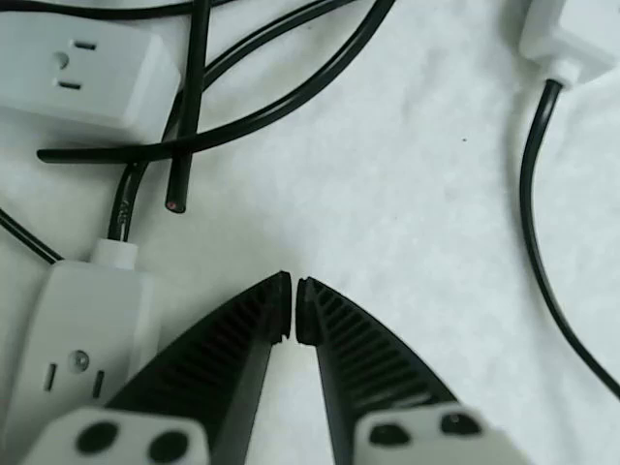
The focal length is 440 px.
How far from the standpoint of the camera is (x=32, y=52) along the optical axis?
113 millimetres

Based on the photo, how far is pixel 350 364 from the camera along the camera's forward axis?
3.55 inches

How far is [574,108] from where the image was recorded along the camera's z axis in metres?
0.146

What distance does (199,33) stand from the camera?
135mm

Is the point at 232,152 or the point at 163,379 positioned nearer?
the point at 163,379

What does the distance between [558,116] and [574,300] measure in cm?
6.0

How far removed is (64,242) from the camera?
132mm

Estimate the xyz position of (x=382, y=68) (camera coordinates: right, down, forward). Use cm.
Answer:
(2.5, -5.1, 14.3)

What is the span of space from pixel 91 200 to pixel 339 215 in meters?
0.076

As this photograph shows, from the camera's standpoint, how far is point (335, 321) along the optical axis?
10.6 centimetres

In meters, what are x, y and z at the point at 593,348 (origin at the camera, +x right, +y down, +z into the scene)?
(0.091, 0.038, 0.139)

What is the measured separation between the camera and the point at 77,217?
13.3 cm

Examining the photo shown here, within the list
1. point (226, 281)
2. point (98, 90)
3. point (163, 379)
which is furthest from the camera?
point (226, 281)

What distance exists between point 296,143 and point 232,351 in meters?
0.071

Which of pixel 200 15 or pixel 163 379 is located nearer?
pixel 163 379

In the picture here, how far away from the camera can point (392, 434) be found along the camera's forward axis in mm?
70

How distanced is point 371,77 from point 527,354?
100 mm

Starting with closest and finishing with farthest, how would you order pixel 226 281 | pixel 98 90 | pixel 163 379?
pixel 163 379, pixel 98 90, pixel 226 281

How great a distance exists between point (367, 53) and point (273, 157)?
0.151 feet

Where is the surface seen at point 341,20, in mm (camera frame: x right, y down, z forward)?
(12, -67, 143)

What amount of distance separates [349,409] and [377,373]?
0.012 m

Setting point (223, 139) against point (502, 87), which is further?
point (502, 87)

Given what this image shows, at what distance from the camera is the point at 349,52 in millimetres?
128
